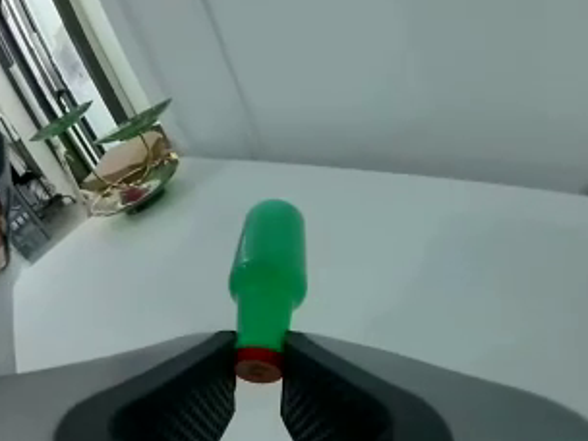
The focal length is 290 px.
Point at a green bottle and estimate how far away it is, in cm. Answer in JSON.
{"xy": [269, 262], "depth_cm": 11.9}
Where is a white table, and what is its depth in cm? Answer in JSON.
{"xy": [521, 273], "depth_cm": 21.9}
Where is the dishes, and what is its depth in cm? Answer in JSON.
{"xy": [138, 194], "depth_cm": 65.1}
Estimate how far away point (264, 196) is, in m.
0.509
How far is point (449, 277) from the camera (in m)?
0.254
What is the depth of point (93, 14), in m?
1.342
